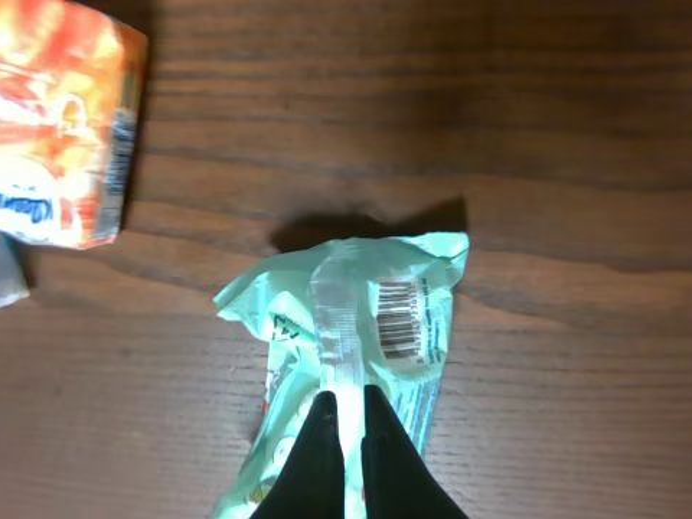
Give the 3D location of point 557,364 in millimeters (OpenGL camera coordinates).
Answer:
(73, -36, -162)

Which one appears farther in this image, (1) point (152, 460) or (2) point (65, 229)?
(1) point (152, 460)

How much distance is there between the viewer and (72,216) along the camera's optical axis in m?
0.147

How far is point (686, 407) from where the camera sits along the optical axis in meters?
0.159

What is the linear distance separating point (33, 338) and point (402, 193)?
159 mm

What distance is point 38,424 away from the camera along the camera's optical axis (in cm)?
19.5

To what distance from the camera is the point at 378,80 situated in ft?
0.500

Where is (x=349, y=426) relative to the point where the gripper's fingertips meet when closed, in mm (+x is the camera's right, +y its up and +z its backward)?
(3, -7, -20)

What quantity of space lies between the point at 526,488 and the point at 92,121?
0.636 ft

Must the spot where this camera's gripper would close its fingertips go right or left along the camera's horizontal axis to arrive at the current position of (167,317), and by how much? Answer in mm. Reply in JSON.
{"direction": "left", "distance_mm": 66}

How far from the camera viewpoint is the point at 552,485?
17.0 centimetres

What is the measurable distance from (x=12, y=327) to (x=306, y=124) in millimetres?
147

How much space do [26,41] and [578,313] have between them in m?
0.193

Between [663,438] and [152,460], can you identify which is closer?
[663,438]

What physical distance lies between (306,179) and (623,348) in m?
0.122

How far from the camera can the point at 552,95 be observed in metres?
0.147

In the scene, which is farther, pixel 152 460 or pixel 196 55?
pixel 152 460

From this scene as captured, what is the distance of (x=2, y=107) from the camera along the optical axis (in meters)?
0.139

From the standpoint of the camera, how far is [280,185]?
16.3cm

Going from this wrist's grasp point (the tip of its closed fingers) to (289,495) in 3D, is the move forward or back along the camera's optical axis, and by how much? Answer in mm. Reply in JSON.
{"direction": "back", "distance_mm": 37}

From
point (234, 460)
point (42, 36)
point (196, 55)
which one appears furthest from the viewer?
point (234, 460)

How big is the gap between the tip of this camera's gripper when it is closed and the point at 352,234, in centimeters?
8.0

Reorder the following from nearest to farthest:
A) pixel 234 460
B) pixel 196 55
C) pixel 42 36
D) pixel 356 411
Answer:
1. pixel 356 411
2. pixel 42 36
3. pixel 196 55
4. pixel 234 460

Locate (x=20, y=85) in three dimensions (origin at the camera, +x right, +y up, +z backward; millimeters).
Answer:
(-98, 52, -138)

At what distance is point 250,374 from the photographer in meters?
0.178

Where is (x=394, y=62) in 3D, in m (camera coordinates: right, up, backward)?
(0.016, 0.064, -0.151)
